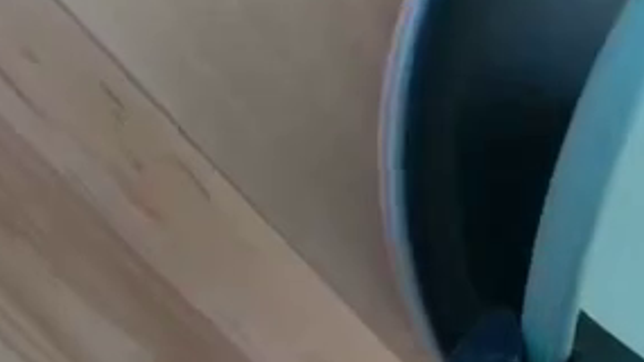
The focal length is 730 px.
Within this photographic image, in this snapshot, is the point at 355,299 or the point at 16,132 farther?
the point at 355,299

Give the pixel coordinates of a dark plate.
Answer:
(507, 59)

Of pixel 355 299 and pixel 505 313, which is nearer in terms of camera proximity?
pixel 505 313

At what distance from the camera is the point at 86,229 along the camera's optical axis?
325 millimetres

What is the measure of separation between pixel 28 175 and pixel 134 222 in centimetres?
4.3

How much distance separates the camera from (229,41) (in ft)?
1.09

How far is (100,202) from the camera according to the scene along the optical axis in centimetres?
32.5

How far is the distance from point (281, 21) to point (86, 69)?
82mm

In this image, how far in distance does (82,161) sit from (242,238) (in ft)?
0.24

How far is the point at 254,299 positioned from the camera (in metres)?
0.34

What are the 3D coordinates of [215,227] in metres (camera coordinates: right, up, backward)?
(-0.045, -0.021, -0.336)

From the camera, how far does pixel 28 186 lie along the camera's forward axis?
0.32 m

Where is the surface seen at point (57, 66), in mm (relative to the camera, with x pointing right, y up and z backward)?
(-102, 45, -318)

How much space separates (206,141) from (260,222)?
0.04 metres

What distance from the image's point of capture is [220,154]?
1.100 ft

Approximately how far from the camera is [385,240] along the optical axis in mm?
355

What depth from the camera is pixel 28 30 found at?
1.035ft
